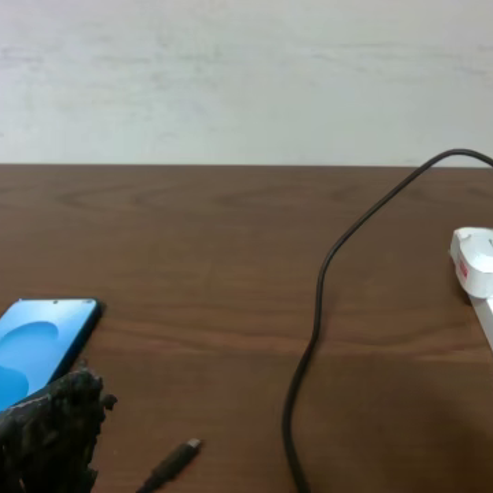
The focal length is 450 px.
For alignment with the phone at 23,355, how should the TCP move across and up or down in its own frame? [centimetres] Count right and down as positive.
(-20.0, 12.9)

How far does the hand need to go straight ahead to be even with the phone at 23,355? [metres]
0.177

